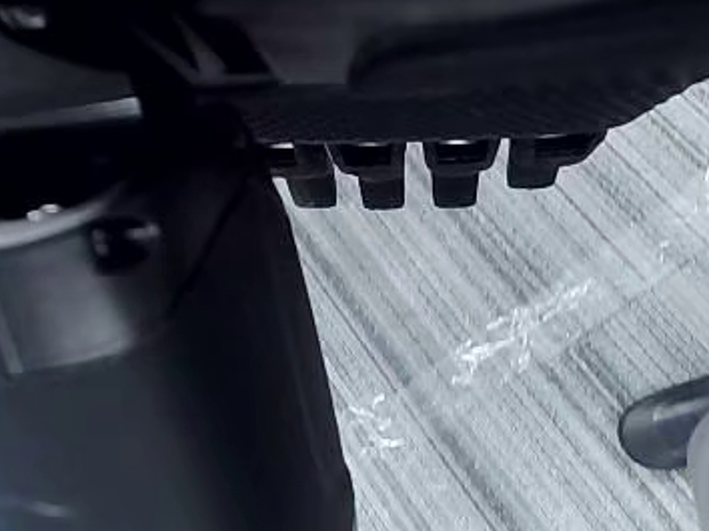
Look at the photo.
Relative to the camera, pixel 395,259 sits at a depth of 0.631m.
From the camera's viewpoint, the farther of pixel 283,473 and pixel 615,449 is pixel 615,449.
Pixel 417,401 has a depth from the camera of 0.590m.
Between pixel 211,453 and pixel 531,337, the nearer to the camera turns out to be pixel 211,453.
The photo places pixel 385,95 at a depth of 0.059m.
